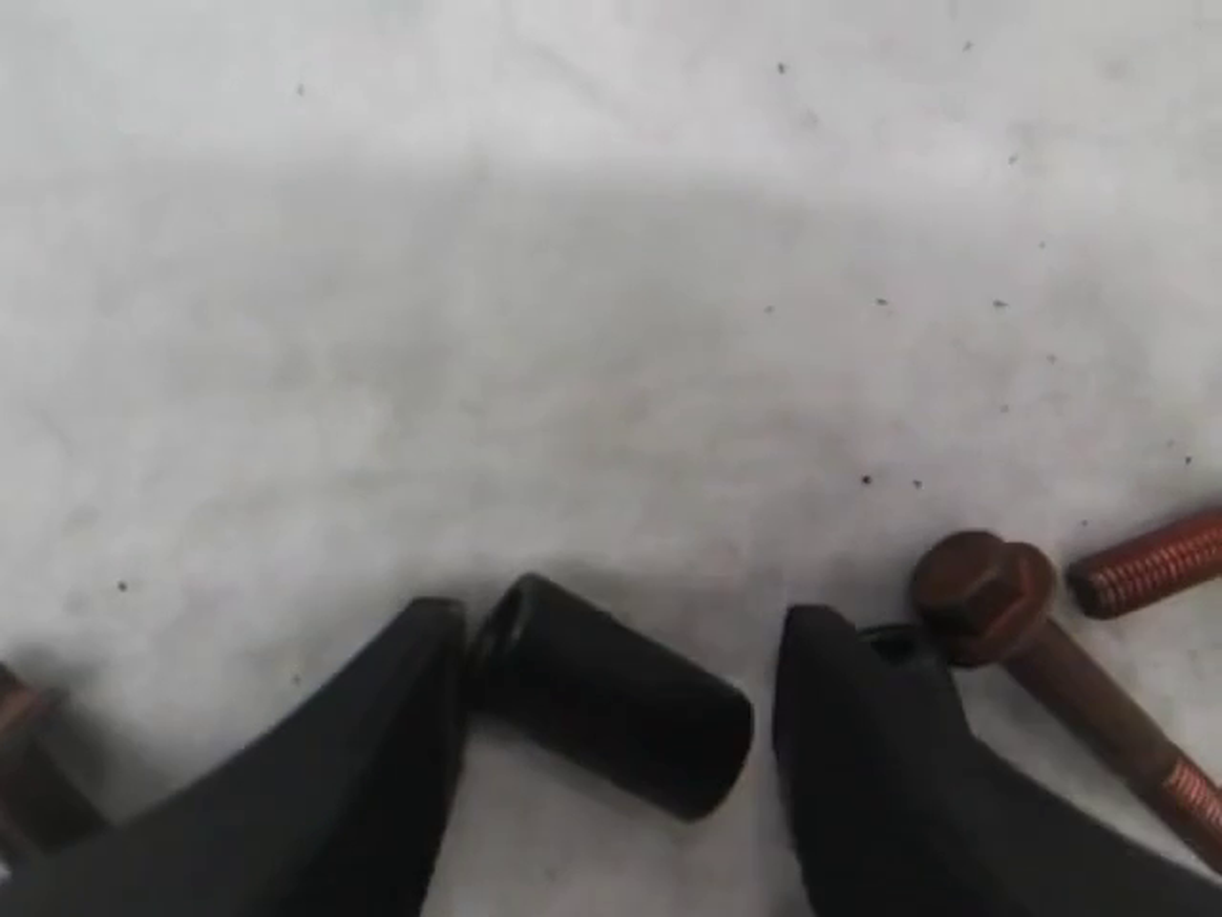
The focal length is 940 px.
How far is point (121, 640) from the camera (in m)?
0.11
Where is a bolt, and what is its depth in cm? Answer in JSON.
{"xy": [986, 597], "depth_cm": 12.2}
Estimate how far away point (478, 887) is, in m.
0.12
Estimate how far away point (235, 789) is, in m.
0.07
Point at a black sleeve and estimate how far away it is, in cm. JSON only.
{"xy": [611, 698], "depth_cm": 11.0}
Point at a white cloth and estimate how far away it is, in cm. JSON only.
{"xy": [571, 289], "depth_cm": 12.2}
